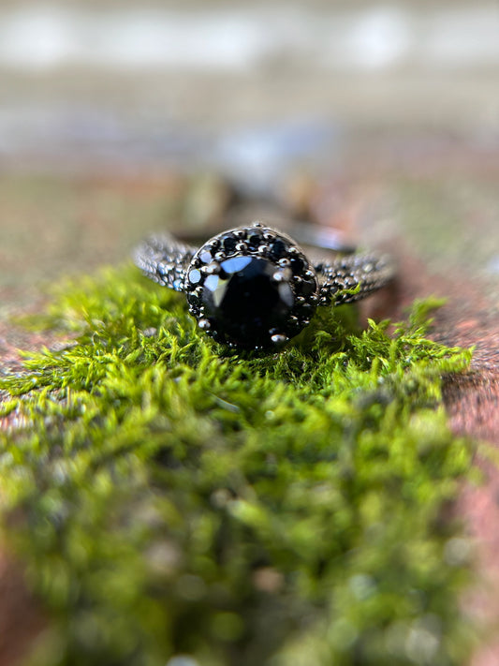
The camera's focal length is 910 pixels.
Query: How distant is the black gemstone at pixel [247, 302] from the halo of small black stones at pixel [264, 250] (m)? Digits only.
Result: 0.005
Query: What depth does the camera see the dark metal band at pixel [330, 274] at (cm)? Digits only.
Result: 7.4
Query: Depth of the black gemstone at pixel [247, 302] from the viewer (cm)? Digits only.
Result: 6.7
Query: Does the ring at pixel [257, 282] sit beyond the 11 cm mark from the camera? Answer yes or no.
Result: No.
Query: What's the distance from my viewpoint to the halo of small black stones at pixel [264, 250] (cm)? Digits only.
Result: 6.8
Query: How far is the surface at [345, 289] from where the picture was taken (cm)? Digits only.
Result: 7.4
